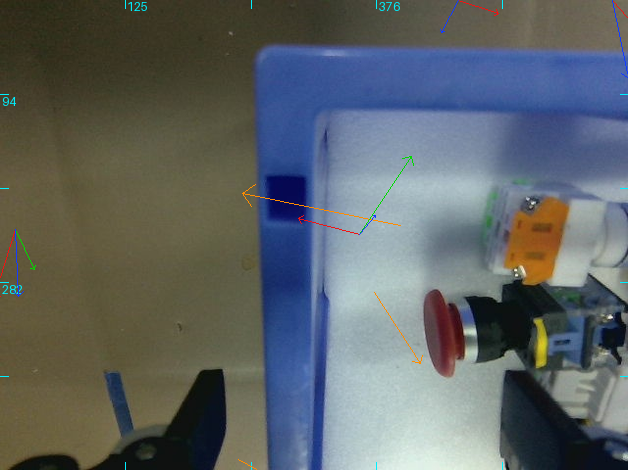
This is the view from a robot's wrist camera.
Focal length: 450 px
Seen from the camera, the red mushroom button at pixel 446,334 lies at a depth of 18.9 cm.
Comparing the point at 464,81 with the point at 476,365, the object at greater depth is the point at 476,365.
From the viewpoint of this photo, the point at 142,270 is 25.3 cm away.
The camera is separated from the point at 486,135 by 19.8 cm.
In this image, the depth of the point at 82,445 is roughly 29.6 cm.
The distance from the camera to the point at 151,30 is 21.3 cm.
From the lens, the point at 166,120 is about 22.6 cm away.
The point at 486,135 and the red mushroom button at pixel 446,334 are 8.8 cm apart.
